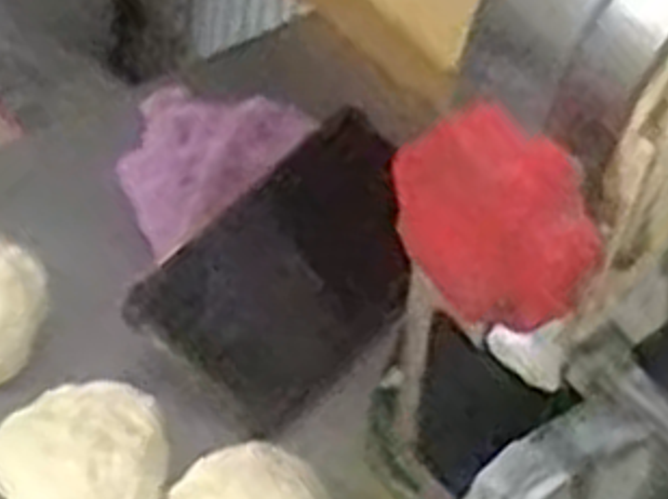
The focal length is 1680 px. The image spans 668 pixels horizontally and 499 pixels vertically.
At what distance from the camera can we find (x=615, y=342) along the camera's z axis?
1.310 ft

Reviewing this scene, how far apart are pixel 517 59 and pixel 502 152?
3.7cm

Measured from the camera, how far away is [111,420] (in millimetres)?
629

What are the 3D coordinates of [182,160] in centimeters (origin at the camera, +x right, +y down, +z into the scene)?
(-6.7, -3.9, 75.1)

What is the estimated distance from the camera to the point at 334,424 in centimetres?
68.5

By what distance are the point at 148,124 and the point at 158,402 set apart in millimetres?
155

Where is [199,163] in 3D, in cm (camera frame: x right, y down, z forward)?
(-6.0, -3.8, 75.0)

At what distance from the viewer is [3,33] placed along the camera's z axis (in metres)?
1.302

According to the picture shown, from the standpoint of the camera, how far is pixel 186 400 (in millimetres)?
691

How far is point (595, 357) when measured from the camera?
15.76 inches

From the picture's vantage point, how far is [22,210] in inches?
29.68

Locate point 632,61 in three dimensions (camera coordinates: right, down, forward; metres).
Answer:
(0.057, -0.036, 0.338)

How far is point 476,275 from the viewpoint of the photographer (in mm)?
338

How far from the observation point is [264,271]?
2.450 ft
